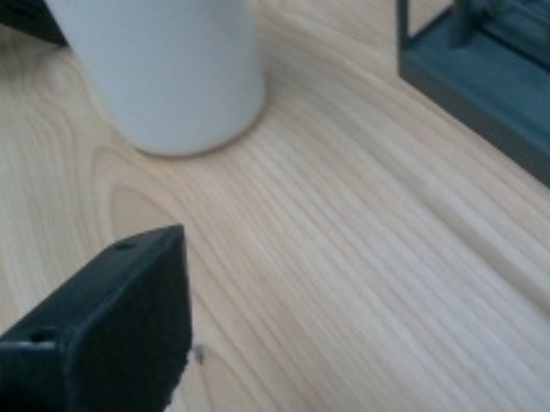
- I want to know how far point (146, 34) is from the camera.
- ~7.8 inches
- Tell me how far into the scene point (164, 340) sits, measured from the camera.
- ~3.4 inches
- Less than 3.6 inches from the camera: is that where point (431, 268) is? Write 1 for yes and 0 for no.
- 0
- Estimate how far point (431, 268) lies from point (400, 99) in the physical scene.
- ~3.6 inches
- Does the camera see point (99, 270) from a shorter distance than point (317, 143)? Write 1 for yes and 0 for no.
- 1
